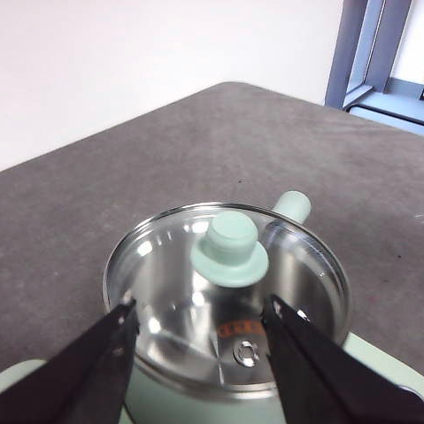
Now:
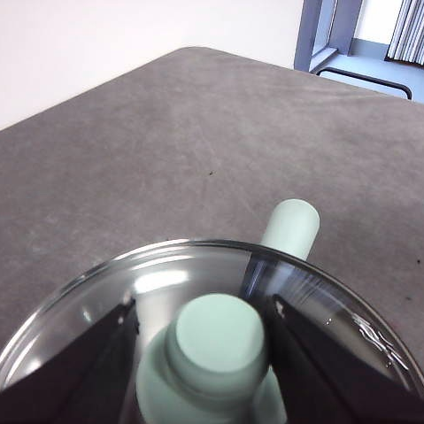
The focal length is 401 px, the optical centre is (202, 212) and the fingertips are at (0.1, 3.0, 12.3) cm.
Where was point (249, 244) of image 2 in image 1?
[258, 208]
